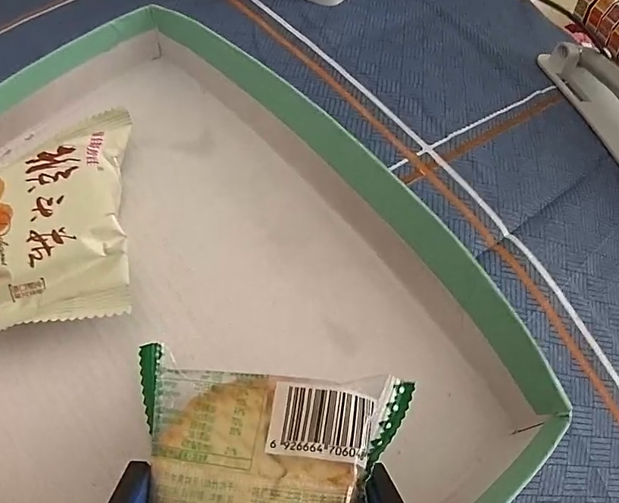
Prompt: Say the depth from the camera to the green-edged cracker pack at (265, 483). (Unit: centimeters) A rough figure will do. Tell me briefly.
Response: The depth is 10 centimeters.

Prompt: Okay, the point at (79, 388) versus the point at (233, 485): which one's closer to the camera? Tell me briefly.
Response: the point at (233, 485)

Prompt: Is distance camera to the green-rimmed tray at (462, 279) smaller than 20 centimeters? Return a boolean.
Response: true

